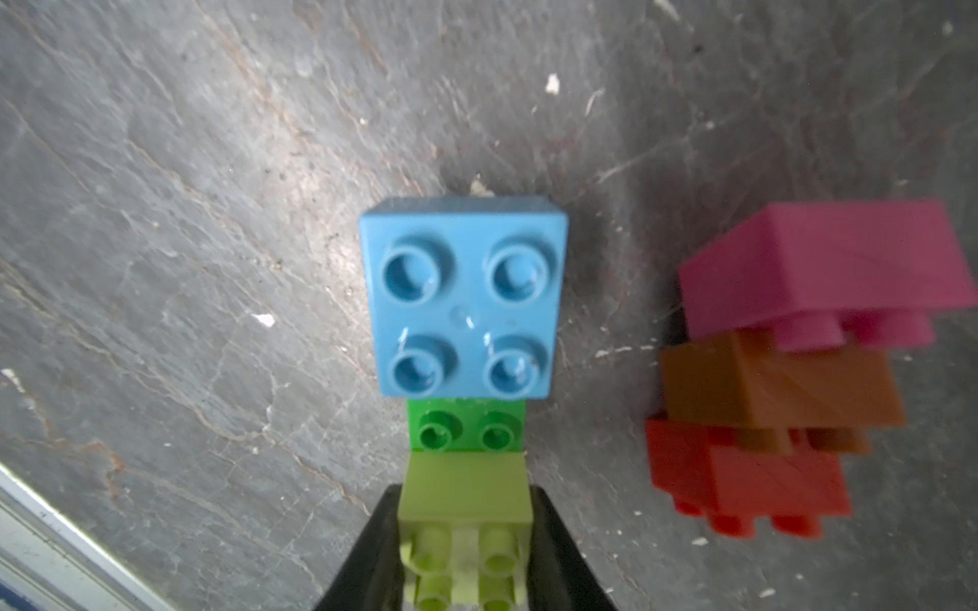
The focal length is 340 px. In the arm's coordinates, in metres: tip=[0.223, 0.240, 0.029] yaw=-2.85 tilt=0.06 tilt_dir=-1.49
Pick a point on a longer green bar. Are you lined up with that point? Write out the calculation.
Longer green bar: pixel (466, 427)
Going straight down, the gripper lands at: (473, 502)
Gap right in the picture: about -0.002 m
Gap up in the picture: about 0.020 m
Picture right, in the arm's axes = (cos(yaw), sin(yaw)) = (cos(-2.85), sin(-2.85)) = (-0.958, -0.287)
Picture up, in the arm's axes = (-sin(yaw), cos(yaw)) = (0.287, -0.958)
Move = gap right * picture right + gap up * picture up = -0.002 * (-0.958, -0.287) + 0.020 * (0.287, -0.958) = (0.008, -0.019) m
New position = tip + move = (0.223, 0.240) + (0.008, -0.019) = (0.231, 0.221) m
Distance to move = sqrt(0.008^2 + (-0.019)^2) = 0.021 m
Lined up (within 0.02 m)? 0.021 >= 0.02, so no
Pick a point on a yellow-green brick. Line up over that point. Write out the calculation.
Yellow-green brick: pixel (466, 489)
Going straight down, the gripper lands at: (473, 502)
Gap right in the picture: about -0.001 m
Gap up in the picture: about 0.013 m
Picture right, in the arm's axes = (cos(yaw), sin(yaw)) = (cos(-2.85), sin(-2.85)) = (-0.958, -0.287)
Picture up, in the arm's axes = (-sin(yaw), cos(yaw)) = (0.287, -0.958)
Move = gap right * picture right + gap up * picture up = -0.001 * (-0.958, -0.287) + 0.013 * (0.287, -0.958) = (0.005, -0.012) m
New position = tip + move = (0.223, 0.240) + (0.005, -0.012) = (0.228, 0.228) m
Distance to move = sqrt(0.005^2 + (-0.012)^2) = 0.013 m
Lined up already (within 0.02 m)? 0.013 < 0.02, so yes
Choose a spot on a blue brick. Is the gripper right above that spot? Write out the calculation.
Blue brick: pixel (464, 296)
Going straight down, the gripper lands at: (473, 502)
Gap right in the picture: about -0.002 m
Gap up in the picture: about 0.063 m
Picture right, in the arm's axes = (cos(yaw), sin(yaw)) = (cos(-2.85), sin(-2.85)) = (-0.958, -0.287)
Picture up, in the arm's axes = (-sin(yaw), cos(yaw)) = (0.287, -0.958)
Move = gap right * picture right + gap up * picture up = -0.002 * (-0.958, -0.287) + 0.063 * (0.287, -0.958) = (0.020, -0.060) m
New position = tip + move = (0.223, 0.240) + (0.020, -0.060) = (0.243, 0.180) m
Distance to move = sqrt(0.020^2 + (-0.060)^2) = 0.063 m
Lined up (within 0.02 m)? 0.063 >= 0.02, so no
